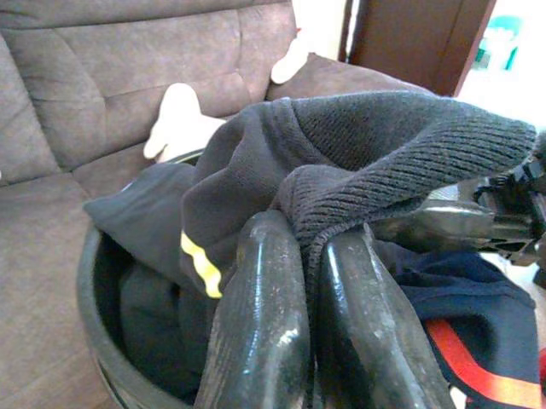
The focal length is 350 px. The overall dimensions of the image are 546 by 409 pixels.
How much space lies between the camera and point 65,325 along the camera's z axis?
510mm

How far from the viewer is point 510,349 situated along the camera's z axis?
0.596 feet

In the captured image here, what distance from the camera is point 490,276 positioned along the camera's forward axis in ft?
0.675

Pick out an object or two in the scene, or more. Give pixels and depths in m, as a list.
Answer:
- dark knit garment (384, 145): 0.098 m

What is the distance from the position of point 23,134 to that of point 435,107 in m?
0.885

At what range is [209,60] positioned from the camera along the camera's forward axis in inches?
37.93

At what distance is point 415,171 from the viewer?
0.067 meters

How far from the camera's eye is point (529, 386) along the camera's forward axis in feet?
0.586

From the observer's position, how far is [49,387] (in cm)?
49.6

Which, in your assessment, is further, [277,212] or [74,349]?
[74,349]

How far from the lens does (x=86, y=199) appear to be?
714mm

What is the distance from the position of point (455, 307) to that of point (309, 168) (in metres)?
0.150

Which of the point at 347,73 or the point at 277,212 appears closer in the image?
the point at 277,212

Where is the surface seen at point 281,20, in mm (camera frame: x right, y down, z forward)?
(11, -596, 1111)

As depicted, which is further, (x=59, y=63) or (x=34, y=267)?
(x=59, y=63)

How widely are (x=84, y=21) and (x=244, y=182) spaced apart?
90.5 centimetres

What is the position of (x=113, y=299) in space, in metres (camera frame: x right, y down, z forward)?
(-0.109, 0.062, 0.227)

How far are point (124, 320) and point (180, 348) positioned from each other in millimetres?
42
